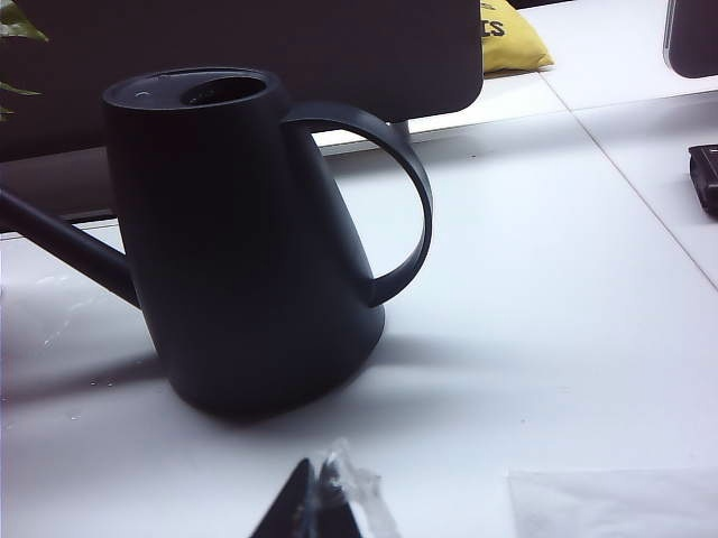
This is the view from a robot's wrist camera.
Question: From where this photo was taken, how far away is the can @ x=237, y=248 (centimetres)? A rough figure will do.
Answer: 25

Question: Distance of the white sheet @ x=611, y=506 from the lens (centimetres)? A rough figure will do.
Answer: 22

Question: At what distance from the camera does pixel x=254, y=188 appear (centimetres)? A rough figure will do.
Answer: 24

